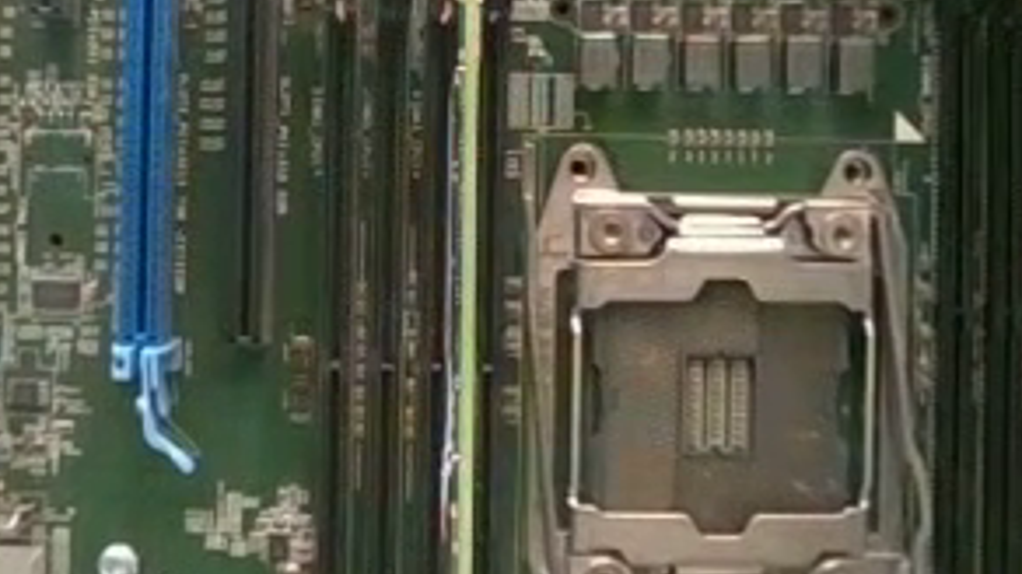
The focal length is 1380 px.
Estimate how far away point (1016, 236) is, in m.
0.278
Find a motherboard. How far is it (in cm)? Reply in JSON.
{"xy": [260, 173], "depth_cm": 27.9}
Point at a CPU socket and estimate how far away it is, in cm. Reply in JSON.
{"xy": [726, 463], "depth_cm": 27.8}
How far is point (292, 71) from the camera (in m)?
0.283
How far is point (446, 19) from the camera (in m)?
0.277
